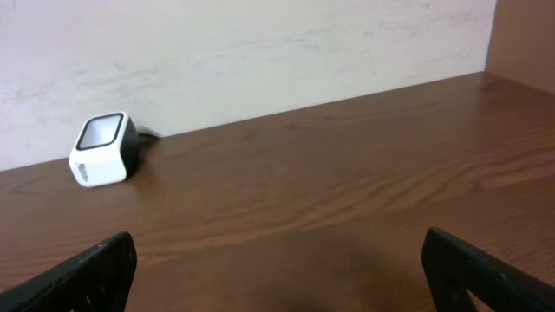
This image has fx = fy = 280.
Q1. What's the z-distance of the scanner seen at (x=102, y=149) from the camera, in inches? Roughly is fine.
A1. About 18 inches

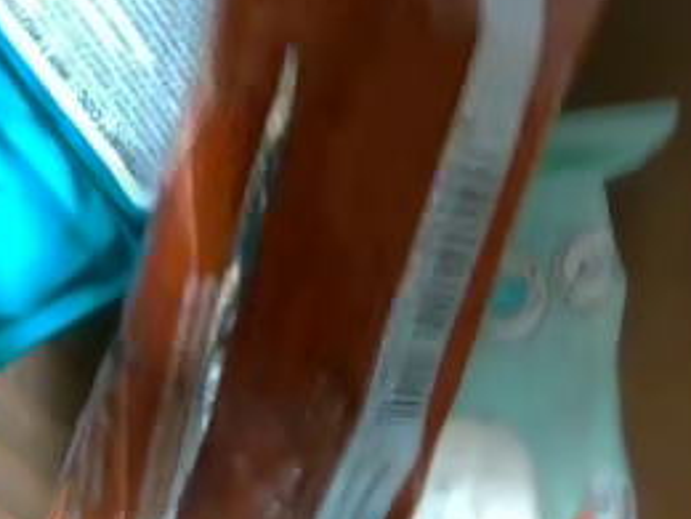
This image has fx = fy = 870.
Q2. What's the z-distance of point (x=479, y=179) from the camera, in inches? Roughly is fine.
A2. About 4 inches

